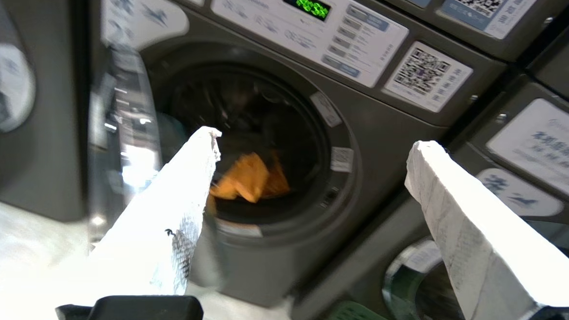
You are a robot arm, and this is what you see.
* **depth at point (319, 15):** 16.9 inches.
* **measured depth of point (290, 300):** 44.5 inches.
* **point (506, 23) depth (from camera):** 15.8 inches.
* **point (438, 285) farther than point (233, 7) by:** 13.1 inches.
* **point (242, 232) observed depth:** 34.0 inches.
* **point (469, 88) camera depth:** 18.7 inches.
